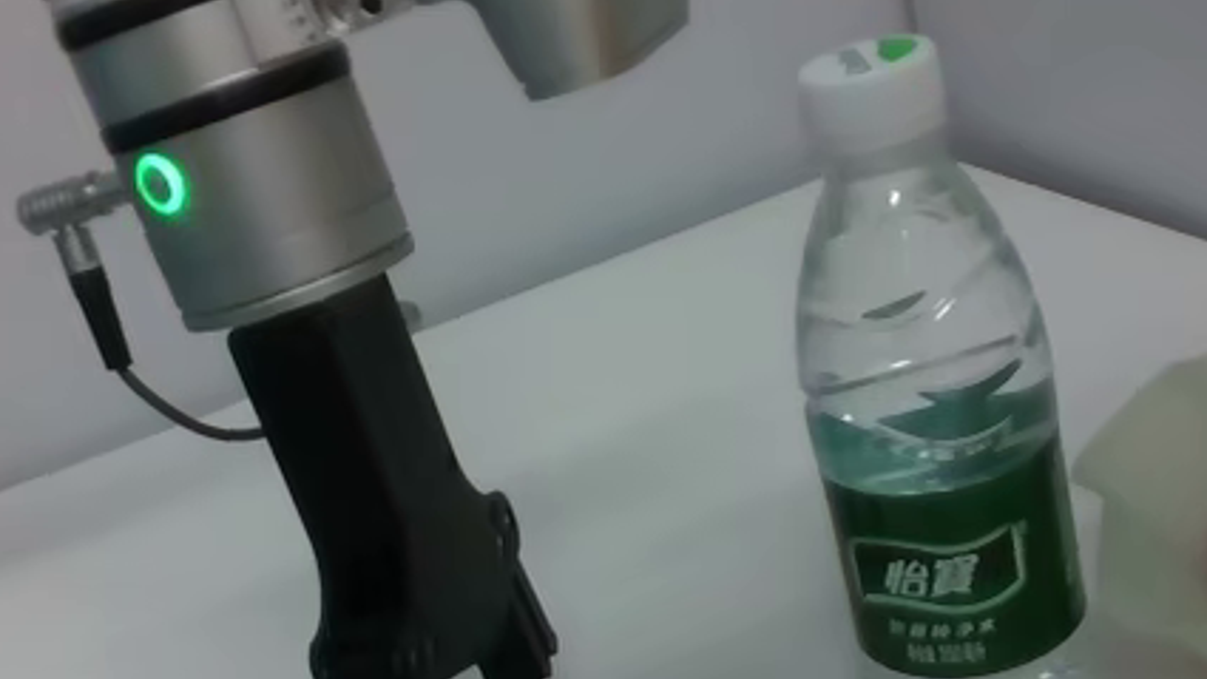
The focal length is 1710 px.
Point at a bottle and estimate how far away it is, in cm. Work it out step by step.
Location: (924, 362)
Endpoints: (810, 420), (1051, 377)
Size in pixels = sqrt((1051 - 810)**2 + (420 - 377)**2) = 245 px
Physical size ~ 5.5 cm
Depth = focal length * physical size / size in pixels = 1710 * 5.5 / 245 = 38.4 cm
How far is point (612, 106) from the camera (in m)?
0.850
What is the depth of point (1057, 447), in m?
0.408
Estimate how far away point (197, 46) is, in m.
0.334
